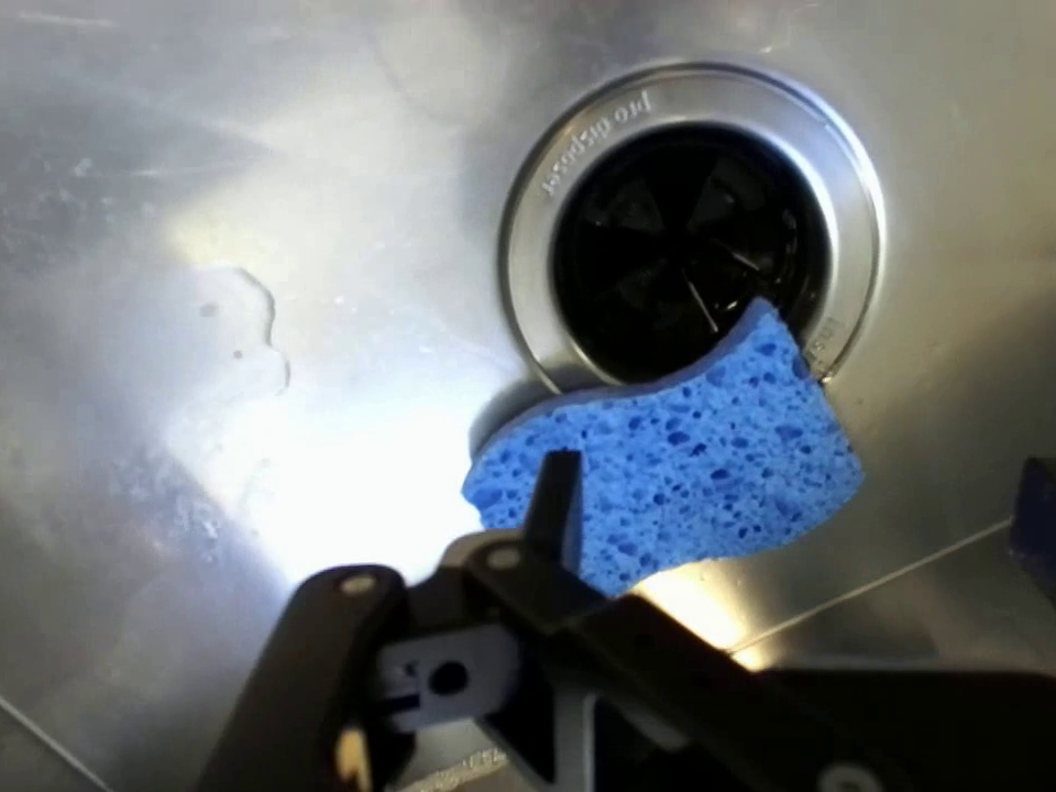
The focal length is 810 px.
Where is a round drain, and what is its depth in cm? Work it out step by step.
Pixel: (696, 207)
Opposite edges: (505, 234), (877, 217)
Size in pixels = √((877 − 505)² + (234 − 217)²) = 372 px
Actual size ≈ 11.4 cm
Depth = focal length × actual size ÷ size in pixels = 810 × 11.4 ÷ 372 = 24.8 cm
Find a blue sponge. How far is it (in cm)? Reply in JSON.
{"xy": [721, 465], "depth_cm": 25.6}
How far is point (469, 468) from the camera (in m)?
0.268
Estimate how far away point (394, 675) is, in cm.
10.5
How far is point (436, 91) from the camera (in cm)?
22.1
